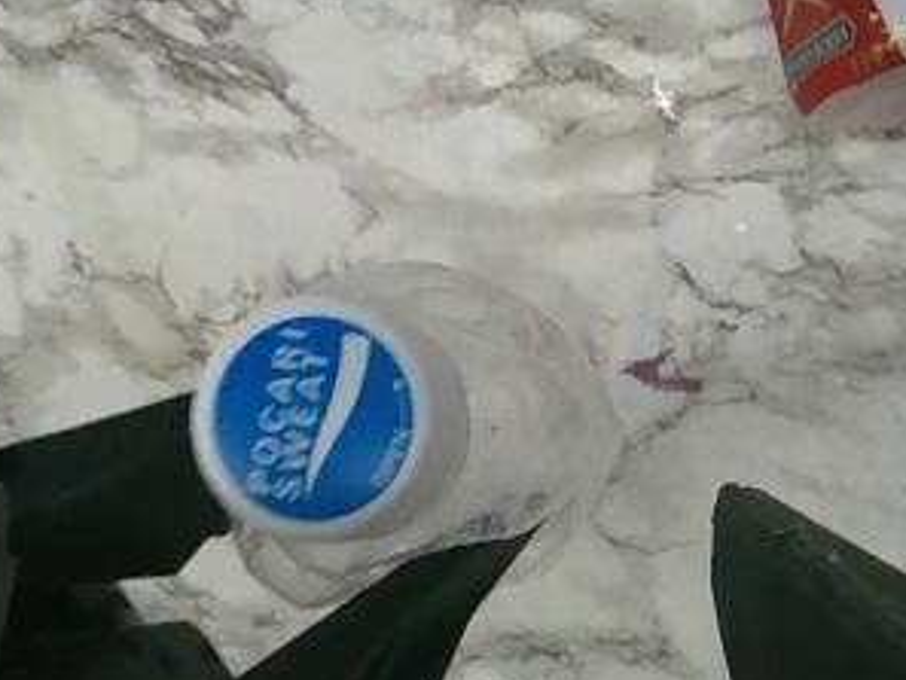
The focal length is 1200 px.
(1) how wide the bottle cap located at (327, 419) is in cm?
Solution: 3.2
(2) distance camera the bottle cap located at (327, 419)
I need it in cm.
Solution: 13.8
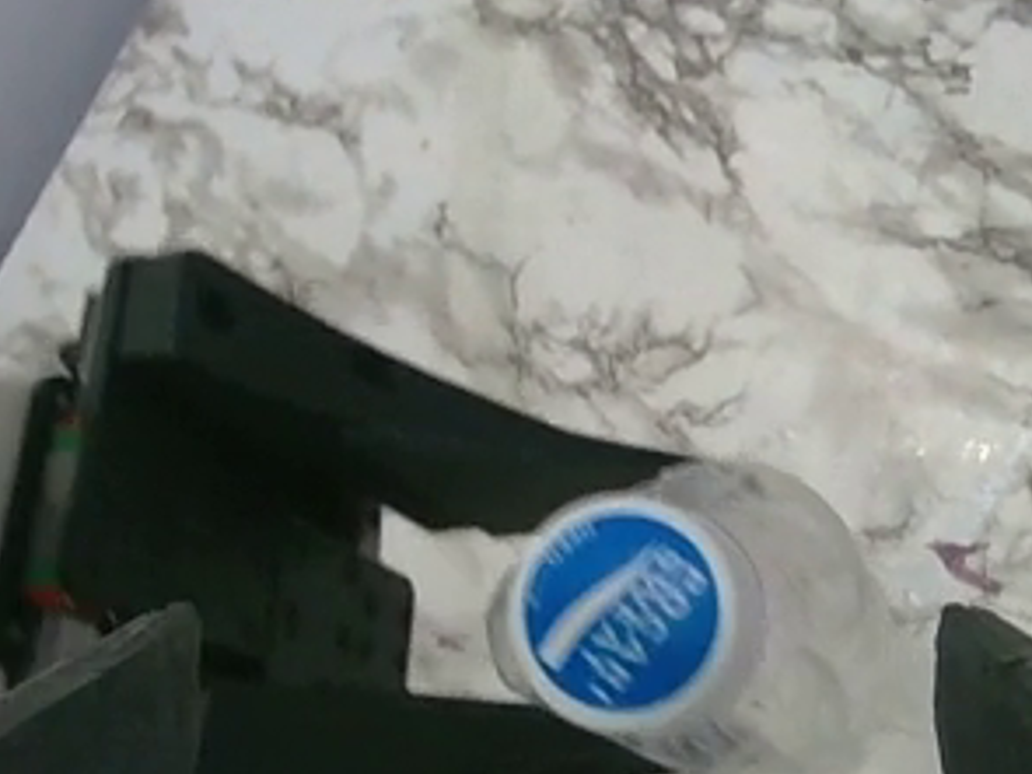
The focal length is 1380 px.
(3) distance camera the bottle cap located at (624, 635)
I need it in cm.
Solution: 16.5
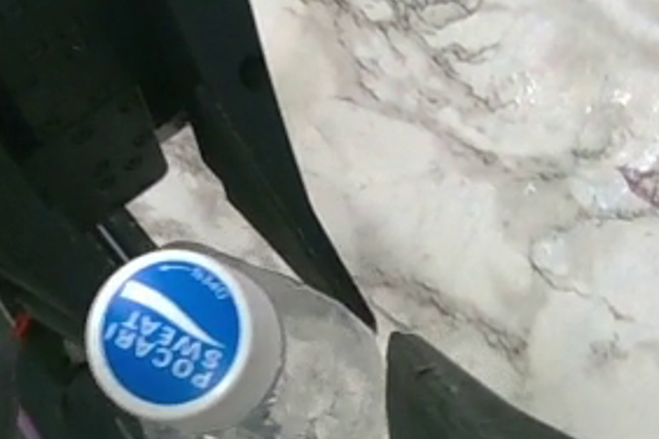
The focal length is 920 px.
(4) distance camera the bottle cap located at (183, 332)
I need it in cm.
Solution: 15.1
